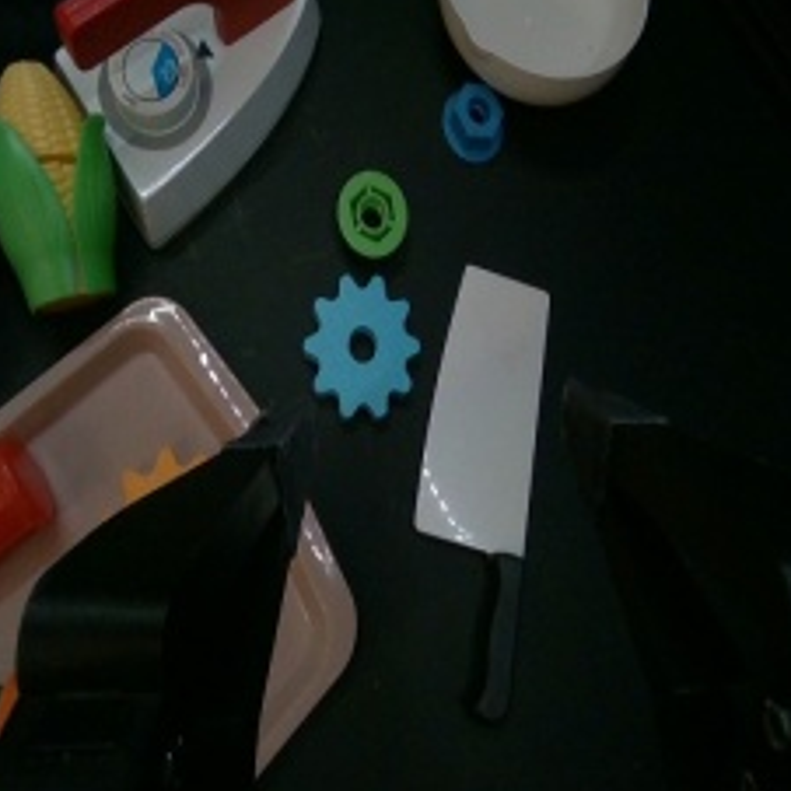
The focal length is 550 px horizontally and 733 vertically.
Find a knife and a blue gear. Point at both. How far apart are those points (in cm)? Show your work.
Knife: pixel (491, 467), depth ≈ 25.5 cm
Blue gear: pixel (369, 341), depth ≈ 25.8 cm
Offset in the image plane ≈ 7.2 cm
Depth offset = 25.8 − 25.5 = 0.3 cm
Straight-line distance = √(offset in the image plane² + depth offset²) = √(7.2² + 0.3²) = 7.2 cm
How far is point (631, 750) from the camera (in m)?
0.237
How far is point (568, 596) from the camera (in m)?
0.248
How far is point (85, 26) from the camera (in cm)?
19.2
